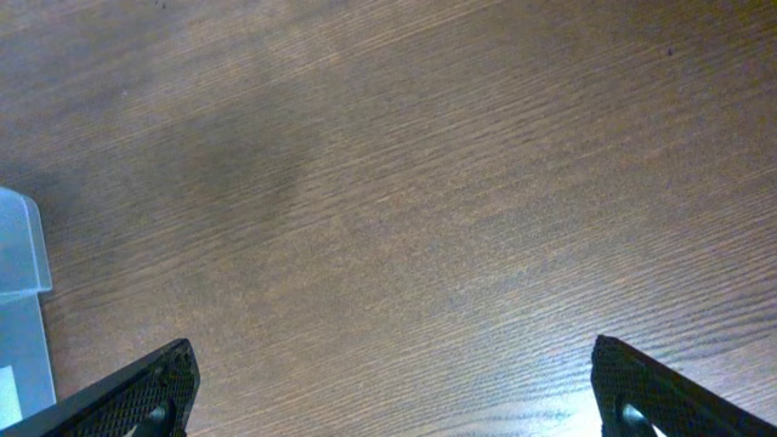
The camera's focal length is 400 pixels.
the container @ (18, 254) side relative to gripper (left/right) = left
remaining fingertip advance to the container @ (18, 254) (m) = 0.153
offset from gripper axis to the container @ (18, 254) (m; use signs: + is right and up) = -0.245, -0.059
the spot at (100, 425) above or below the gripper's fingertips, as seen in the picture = below
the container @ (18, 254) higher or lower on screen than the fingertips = higher
